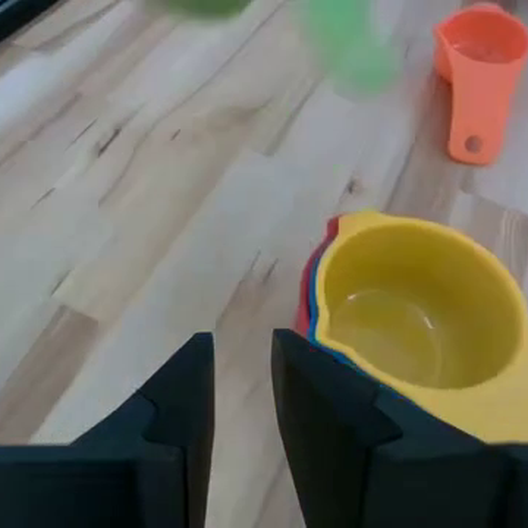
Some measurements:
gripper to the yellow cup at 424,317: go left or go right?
right
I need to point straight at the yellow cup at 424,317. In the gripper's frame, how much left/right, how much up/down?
right by 9.1 centimeters, down by 3.7 centimeters
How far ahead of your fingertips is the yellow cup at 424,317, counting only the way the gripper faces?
about 9.4 centimeters
